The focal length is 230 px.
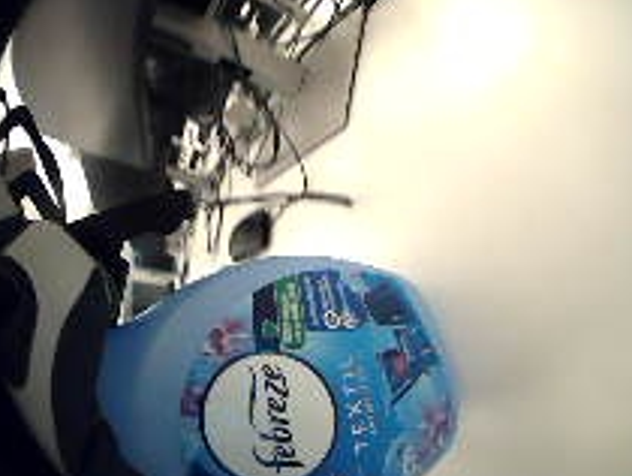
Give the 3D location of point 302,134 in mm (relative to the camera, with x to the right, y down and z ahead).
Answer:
(-20, -119, 252)

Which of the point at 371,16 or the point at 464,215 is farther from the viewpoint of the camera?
the point at 371,16

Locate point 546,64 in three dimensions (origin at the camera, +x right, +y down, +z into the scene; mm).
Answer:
(132, -108, 64)

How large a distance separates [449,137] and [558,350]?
0.458 feet

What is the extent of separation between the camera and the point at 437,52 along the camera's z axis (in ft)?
0.428

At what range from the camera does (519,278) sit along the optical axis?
81 millimetres

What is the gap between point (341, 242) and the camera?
0.602ft

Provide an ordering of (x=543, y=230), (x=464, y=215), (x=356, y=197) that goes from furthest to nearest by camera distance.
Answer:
(x=356, y=197) > (x=464, y=215) > (x=543, y=230)

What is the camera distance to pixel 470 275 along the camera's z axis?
0.333ft

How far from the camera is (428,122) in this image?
13.3 cm

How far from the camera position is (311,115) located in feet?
0.807

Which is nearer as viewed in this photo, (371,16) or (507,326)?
(507,326)

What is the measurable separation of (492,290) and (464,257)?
2.3 centimetres

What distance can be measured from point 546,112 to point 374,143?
5.02 inches

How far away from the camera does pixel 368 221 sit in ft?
0.540

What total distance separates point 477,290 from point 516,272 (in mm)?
23

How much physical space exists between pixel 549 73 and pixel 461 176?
92 mm

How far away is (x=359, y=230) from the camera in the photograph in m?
0.170

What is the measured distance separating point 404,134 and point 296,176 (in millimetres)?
138

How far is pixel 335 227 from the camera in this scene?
0.628 feet

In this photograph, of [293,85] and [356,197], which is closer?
[356,197]

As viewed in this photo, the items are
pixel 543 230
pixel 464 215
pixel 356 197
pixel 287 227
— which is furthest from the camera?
pixel 287 227

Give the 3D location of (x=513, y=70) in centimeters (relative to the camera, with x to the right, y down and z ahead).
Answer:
(11.8, -10.9, 8.3)
